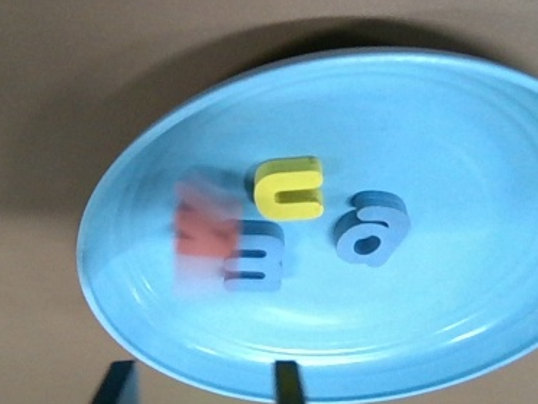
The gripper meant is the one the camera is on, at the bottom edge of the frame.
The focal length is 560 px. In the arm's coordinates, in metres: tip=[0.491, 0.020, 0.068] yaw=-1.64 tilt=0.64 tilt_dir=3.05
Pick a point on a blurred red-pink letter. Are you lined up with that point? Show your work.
Blurred red-pink letter: pixel (206, 241)
Where the gripper would land if it went straight down: (213, 242)
Gap right in the picture ≈ -0.002 m
Gap up in the picture ≈ 0.000 m
Picture right, in the arm's axes = (cos(yaw), sin(yaw)) = (cos(-1.64), sin(-1.64)) = (-0.069, -0.998)
Picture up, in the arm's axes = (-sin(yaw), cos(yaw)) = (0.998, -0.069)
Move = gap right * picture right + gap up * picture up = -0.002 * (-0.069, -0.998) + 0.000 * (0.998, -0.069) = (0.000, 0.002) m
Target = tip + move = (0.491, 0.020) + (0.000, 0.002) = (0.491, 0.022) m
Length of the move = sqrt(0.000^2 + 0.002^2) = 0.002 m
Lined up (within 0.02 m)? 0.002 < 0.02, so yes
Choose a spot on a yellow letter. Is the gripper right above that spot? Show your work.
Yellow letter: pixel (289, 188)
Where the gripper would land if it went straight down: (213, 242)
Gap right in the picture ≈ 0.027 m
Gap up in the picture ≈ 0.023 m
Picture right, in the arm's axes = (cos(yaw), sin(yaw)) = (cos(-1.64), sin(-1.64)) = (-0.069, -0.998)
Picture up, in the arm's axes = (-sin(yaw), cos(yaw)) = (0.998, -0.069)
Move = gap right * picture right + gap up * picture up = 0.027 * (-0.069, -0.998) + 0.023 * (0.998, -0.069) = (0.021, -0.029) m
Target = tip + move = (0.491, 0.020) + (0.021, -0.029) = (0.512, -0.009) m
Length of the move = sqrt(0.021^2 + (-0.029)^2) = 0.036 m
Lined up (within 0.02 m)? 0.036 >= 0.02, so no
